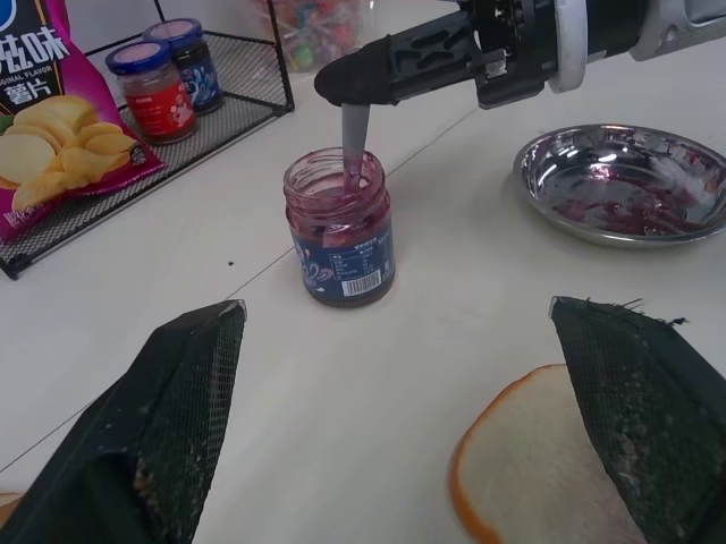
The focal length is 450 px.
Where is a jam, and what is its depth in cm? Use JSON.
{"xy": [340, 215], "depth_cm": 22.4}
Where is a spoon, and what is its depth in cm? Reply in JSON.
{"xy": [354, 142], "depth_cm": 23.4}
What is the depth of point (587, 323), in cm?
8.5
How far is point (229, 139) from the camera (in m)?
0.434
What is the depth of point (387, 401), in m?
0.224
